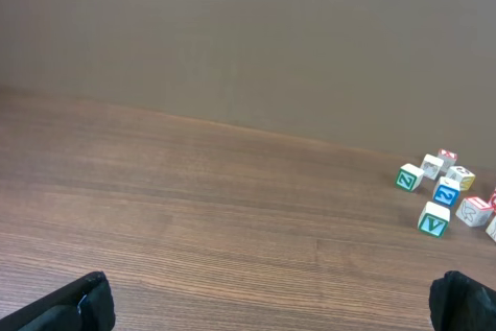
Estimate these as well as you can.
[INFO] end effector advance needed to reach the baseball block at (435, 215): 11.3 in
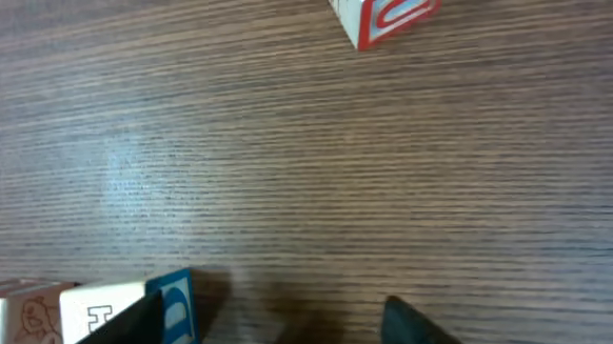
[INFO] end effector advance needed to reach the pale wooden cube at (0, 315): 0.4 in
